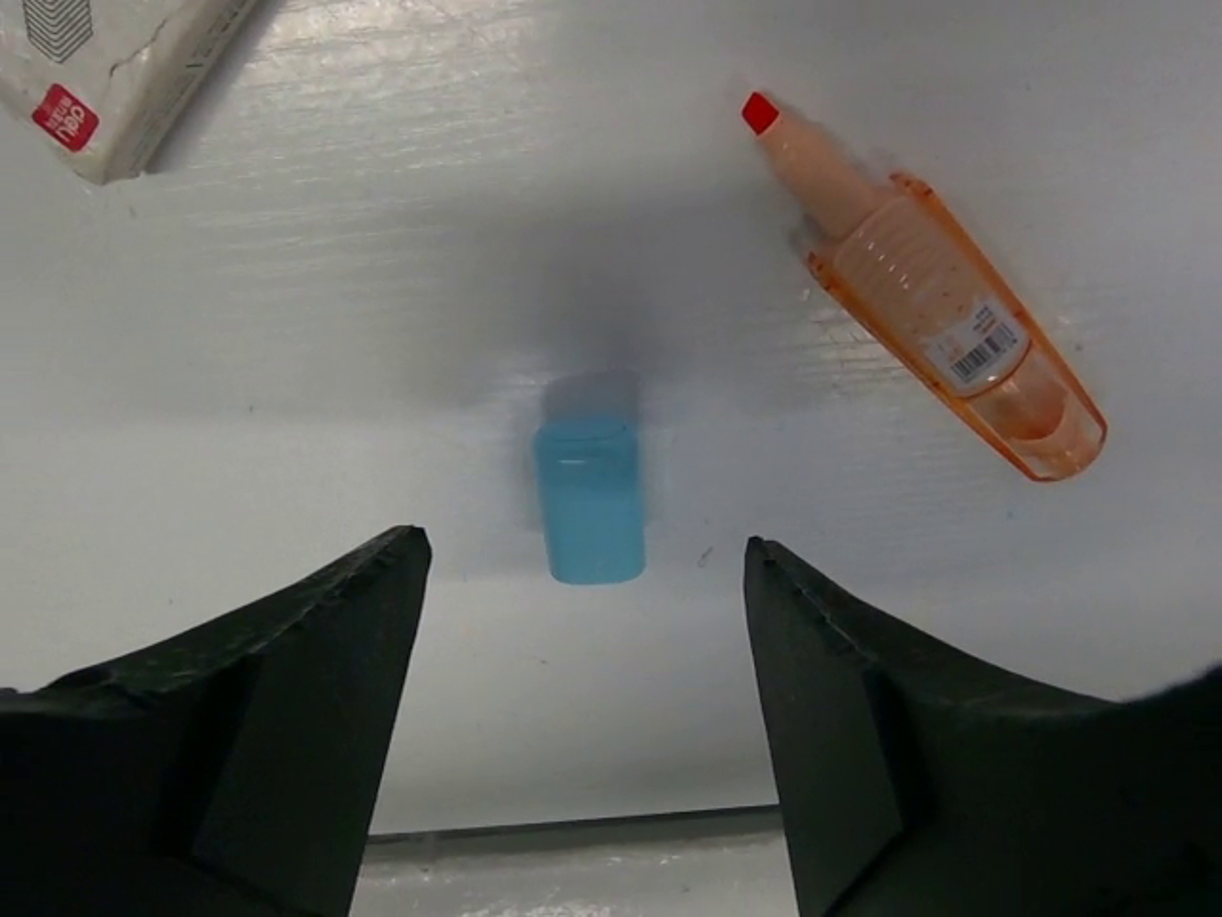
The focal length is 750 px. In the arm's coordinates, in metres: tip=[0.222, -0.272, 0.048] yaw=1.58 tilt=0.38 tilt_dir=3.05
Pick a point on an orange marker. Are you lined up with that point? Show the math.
Orange marker: pixel (902, 266)
Going straight down, the gripper lands at: (580, 489)
Error right in the picture ≈ 0.063 m
Error up in the picture ≈ 0.050 m
Picture right, in the arm's axes = (cos(yaw), sin(yaw)) = (cos(1.58), sin(1.58)) = (-0.009, 1.000)
Picture up, in the arm's axes = (-sin(yaw), cos(yaw)) = (-1.000, -0.009)
Move = error right × picture right + error up × picture up = 0.063 × (-0.009, 1.000) + 0.050 × (-1.000, -0.009) = (-0.051, 0.063) m
Target = tip + move = (0.222, -0.272) + (-0.051, 0.063) = (0.171, -0.209) m
Distance to move = √((-0.051)² + 0.063²) = 0.081 m
Lined up (within 0.02 m)? 0.081 ≥ 0.02, so no
